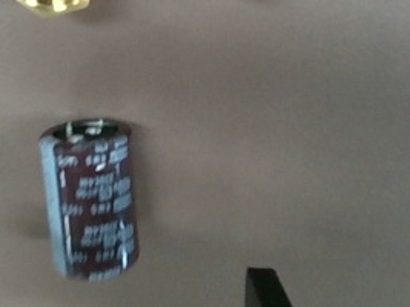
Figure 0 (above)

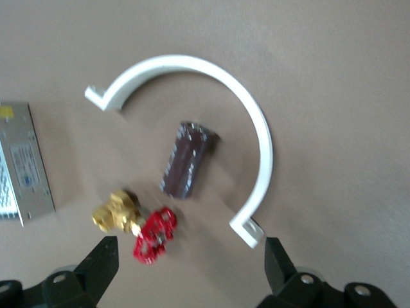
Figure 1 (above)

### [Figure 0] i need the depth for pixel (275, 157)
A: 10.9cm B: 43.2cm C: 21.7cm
C: 21.7cm

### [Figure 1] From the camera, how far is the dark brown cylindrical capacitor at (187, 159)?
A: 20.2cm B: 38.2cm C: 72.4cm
A: 20.2cm

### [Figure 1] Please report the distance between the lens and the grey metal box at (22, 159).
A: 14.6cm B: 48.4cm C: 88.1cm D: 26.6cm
D: 26.6cm

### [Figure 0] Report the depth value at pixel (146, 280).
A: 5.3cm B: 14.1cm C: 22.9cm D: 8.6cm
C: 22.9cm

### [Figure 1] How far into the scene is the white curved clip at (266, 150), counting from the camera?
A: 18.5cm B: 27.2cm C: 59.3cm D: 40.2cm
A: 18.5cm

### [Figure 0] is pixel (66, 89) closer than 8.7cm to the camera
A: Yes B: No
B: No

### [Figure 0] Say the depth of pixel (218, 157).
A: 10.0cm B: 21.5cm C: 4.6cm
B: 21.5cm

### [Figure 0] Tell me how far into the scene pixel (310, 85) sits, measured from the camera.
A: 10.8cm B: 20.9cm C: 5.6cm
B: 20.9cm

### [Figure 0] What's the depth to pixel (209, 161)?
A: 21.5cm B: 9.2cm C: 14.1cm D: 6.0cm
A: 21.5cm

